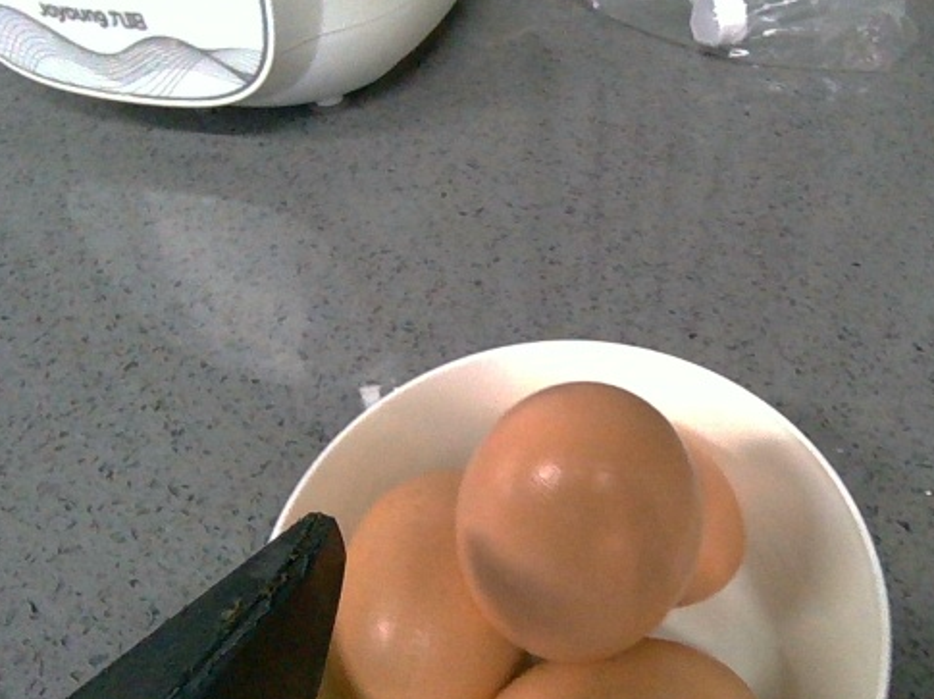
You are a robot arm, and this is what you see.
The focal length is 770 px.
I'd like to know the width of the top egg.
Around 1.6 in across.

